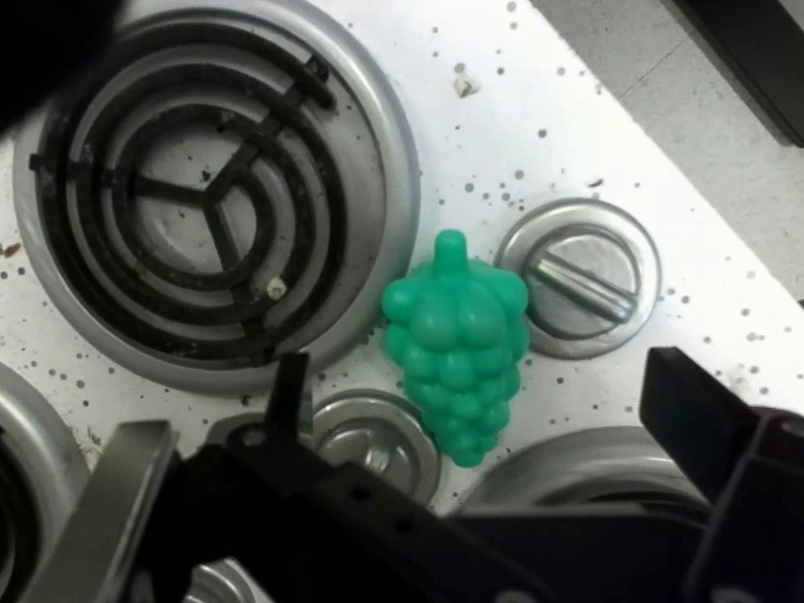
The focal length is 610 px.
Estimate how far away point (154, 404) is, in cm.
23.0
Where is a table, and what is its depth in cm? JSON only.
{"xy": [550, 158], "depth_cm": 19.7}
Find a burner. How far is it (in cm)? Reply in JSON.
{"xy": [205, 196], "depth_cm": 20.3}
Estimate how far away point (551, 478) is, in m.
0.208
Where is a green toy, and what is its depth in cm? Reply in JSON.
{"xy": [458, 348], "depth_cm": 18.1}
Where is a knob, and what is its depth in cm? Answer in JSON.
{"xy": [581, 279], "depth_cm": 19.6}
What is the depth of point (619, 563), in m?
0.081
